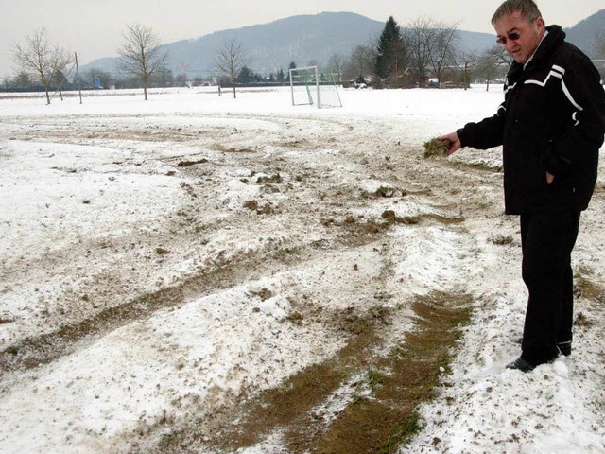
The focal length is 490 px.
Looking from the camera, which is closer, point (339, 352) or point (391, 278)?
point (339, 352)

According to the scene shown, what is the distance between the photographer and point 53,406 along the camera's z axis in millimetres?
3098

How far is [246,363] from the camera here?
345 centimetres

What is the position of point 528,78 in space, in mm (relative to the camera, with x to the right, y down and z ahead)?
(1244, -818, 2680)

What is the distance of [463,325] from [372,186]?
14.1 feet

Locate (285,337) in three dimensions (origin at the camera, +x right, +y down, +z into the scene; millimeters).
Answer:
(-129, 862, 3816)

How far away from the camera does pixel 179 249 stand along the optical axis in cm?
575

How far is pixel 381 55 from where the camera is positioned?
69.2 metres

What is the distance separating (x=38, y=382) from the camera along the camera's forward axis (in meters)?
3.35

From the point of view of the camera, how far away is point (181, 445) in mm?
2826

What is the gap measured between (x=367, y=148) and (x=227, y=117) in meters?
10.5

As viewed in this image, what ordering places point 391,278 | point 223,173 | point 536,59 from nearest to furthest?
point 536,59, point 391,278, point 223,173

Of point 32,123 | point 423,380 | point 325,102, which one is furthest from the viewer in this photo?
point 325,102

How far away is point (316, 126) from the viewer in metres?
16.5

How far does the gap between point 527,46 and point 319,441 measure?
2489mm

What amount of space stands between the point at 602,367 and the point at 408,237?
2.86 metres

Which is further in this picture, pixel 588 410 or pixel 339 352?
pixel 339 352

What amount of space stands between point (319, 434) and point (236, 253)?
292 cm

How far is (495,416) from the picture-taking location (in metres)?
2.63

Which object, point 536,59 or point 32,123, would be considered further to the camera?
point 32,123

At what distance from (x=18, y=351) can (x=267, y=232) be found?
9.78ft

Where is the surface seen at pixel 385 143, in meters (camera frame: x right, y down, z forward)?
(2.06, -2.09, 12.17)

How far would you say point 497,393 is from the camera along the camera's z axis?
110 inches
